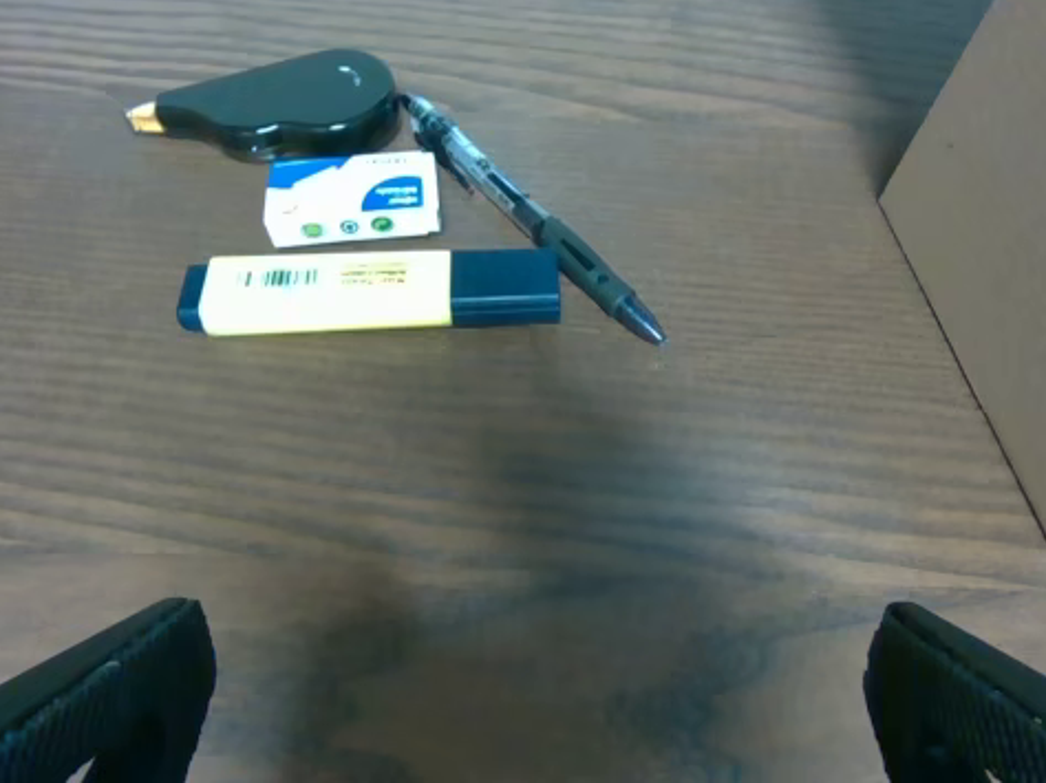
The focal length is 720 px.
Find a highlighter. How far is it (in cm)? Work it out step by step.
Pixel: (287, 294)
Opposite edges: (181, 297), (556, 285)
Size in the image = sqrt((556 - 181)^2 + (297 - 285)^2) = 375 px
True size ≈ 11.3 cm
Distance from the camera = focal length * true size / size in the image = 720 * 11.3 / 375 = 21.7 cm
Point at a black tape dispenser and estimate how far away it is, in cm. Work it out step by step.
Pixel: (301, 106)
Opposite edges: (129, 117), (395, 97)
Size in the image = sqrt((395 - 129)^2 + (117 - 97)^2) = 267 px
True size ≈ 10.0 cm
Distance from the camera = focal length * true size / size in the image = 720 * 10.0 / 267 = 27.0 cm
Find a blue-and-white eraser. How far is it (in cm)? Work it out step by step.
Pixel: (340, 199)
Opposite edges: (266, 204), (438, 193)
Size in the image = sqrt((438 - 266)^2 + (204 - 193)^2) = 172 px
True size ≈ 5.6 cm
Distance from the camera = focal length * true size / size in the image = 720 * 5.6 / 172 = 23.4 cm
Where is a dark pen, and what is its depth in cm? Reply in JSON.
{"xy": [444, 140], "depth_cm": 25.9}
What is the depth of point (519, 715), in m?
0.171
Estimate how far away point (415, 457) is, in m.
0.204
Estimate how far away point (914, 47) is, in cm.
30.9
